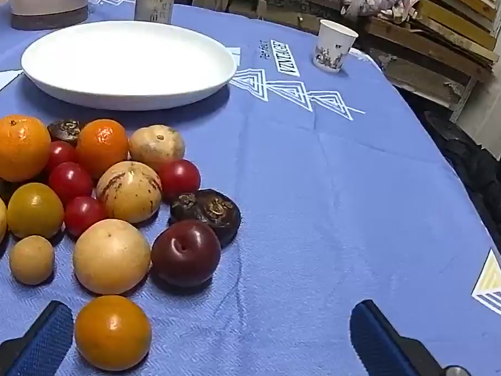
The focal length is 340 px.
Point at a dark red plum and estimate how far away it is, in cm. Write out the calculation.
Pixel: (186, 253)
Endpoints: (151, 255), (220, 257)
Size in the image = sqrt((220 - 151)^2 + (257 - 255)^2) = 69 px
Actual size: about 3.8 cm
Distance from the camera = focal length * actual size / size in the image = 340 * 3.8 / 69 = 18.7 cm
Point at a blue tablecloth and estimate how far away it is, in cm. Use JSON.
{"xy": [271, 233], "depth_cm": 24.5}
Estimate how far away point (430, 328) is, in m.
0.203
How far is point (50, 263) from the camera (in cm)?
17.8
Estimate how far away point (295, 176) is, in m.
0.301
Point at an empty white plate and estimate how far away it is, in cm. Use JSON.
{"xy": [128, 66], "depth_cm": 39.3}
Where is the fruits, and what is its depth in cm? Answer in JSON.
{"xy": [84, 200], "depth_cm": 20.2}
